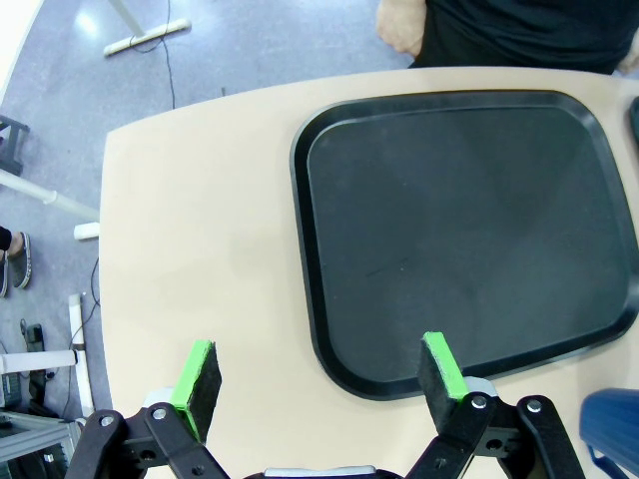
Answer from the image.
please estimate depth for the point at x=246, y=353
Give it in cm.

~30.2 cm

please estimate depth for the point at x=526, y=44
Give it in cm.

~34.2 cm

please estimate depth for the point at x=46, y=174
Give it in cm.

~138.4 cm

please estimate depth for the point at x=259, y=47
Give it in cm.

~136.9 cm

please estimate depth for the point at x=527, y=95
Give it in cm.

~31.1 cm

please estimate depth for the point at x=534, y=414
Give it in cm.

~8.5 cm

